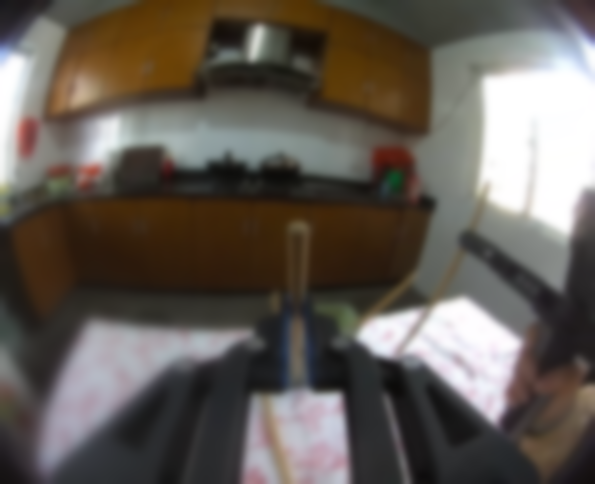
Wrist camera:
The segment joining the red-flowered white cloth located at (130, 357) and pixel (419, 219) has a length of 210.3 cm.
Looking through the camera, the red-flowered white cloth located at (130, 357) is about 33.1 cm away.
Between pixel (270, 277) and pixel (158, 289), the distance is 89.4 cm.
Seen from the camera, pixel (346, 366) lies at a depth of 6.9 cm.
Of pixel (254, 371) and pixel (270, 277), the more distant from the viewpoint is pixel (270, 277).
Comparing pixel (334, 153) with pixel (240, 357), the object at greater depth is pixel (334, 153).
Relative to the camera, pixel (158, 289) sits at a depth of 150.9 cm.
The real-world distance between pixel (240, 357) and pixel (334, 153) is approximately 216.9 cm.
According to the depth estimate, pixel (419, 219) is 181.2 cm from the camera.
